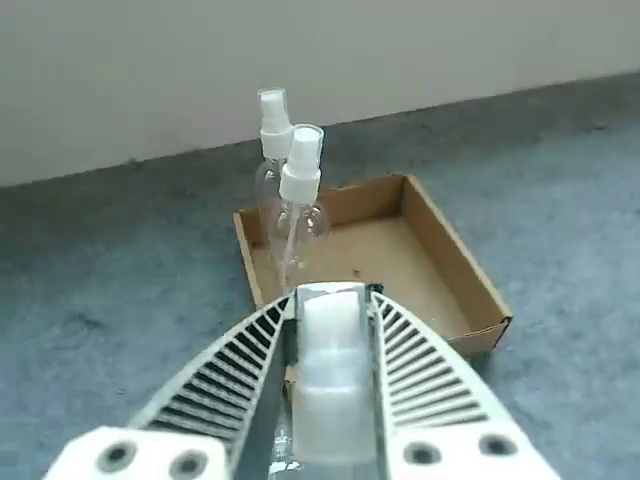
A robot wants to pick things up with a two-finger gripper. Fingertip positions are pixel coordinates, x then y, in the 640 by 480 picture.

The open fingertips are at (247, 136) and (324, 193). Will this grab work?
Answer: Yes

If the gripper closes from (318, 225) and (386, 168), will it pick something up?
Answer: No

